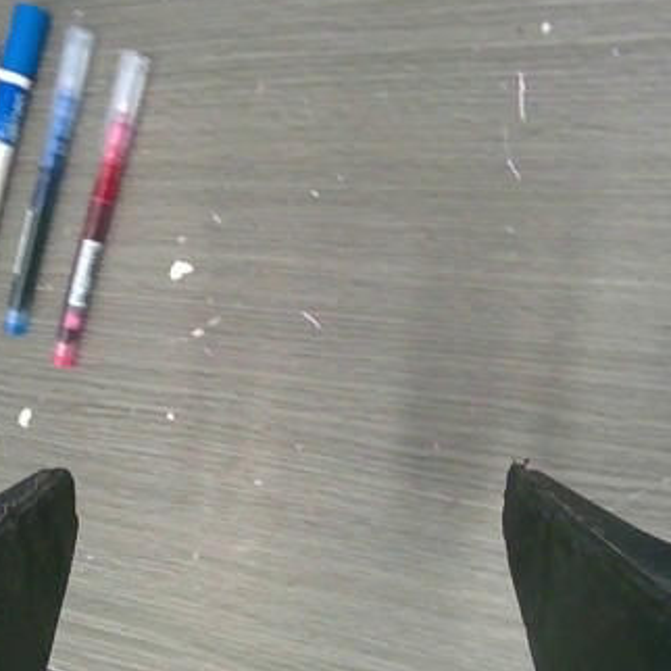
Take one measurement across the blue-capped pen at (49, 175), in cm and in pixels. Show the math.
Physical size: about 14.2 cm
Endpoints: (14, 334), (82, 27)
Apparent size = sqrt((82 - 14)^2 + (334 - 27)^2) = 314 px
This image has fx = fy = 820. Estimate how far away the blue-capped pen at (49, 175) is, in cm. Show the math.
Distance = focal length * physical size / apparent size = 820 * 14.2 / 314 = 37.1 cm
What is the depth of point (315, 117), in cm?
32.7
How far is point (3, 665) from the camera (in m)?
0.11
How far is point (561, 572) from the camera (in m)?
0.12
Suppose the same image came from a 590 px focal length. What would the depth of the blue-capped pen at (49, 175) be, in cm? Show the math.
Distance = focal length * physical size / apparent size = 590 * 14.2 / 314 = 26.7 cm
